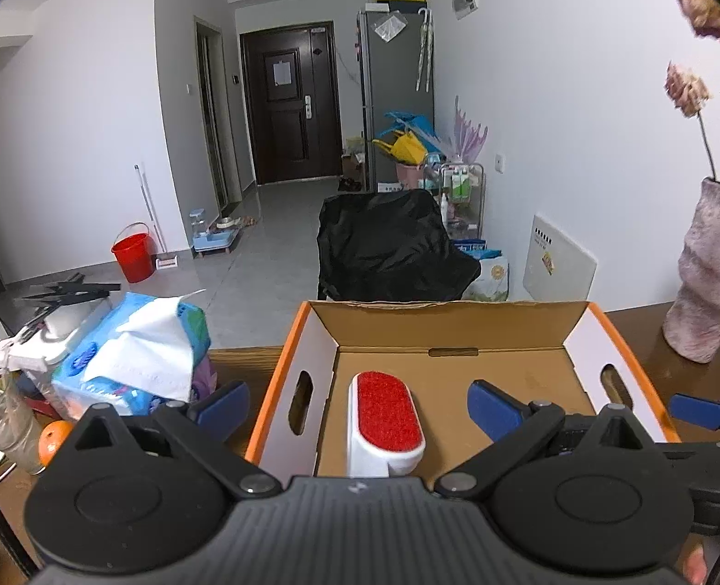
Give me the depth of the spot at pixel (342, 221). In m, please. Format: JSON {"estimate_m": 1.31}
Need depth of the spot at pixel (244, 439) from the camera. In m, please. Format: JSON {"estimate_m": 0.30}
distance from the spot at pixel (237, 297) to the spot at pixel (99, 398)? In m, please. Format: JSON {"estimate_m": 1.85}
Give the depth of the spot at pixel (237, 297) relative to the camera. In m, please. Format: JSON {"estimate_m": 1.95}
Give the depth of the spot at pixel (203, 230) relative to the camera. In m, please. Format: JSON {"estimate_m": 2.52}
